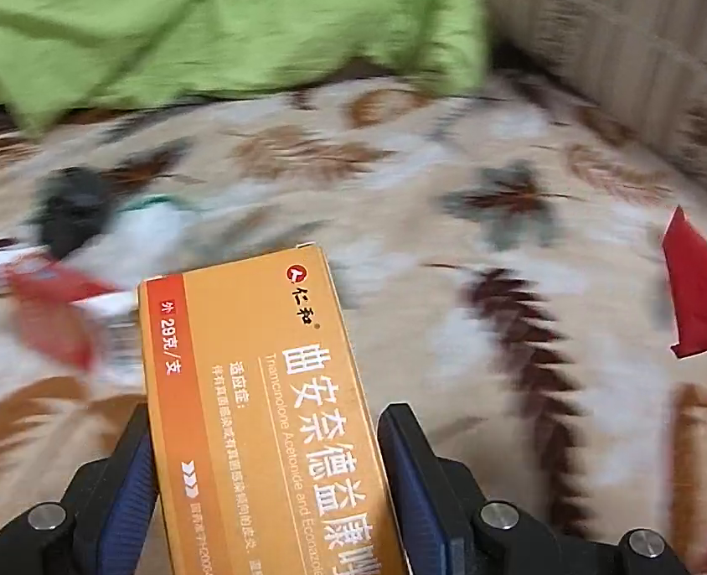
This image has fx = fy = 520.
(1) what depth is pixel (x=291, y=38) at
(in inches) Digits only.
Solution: 24.4
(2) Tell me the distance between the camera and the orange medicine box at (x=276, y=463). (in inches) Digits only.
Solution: 3.8
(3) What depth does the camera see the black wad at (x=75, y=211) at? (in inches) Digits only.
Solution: 10.8
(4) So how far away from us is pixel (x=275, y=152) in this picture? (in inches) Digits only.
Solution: 19.4
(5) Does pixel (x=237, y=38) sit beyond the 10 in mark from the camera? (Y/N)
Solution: Y
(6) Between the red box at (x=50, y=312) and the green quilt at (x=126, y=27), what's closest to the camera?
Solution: red box
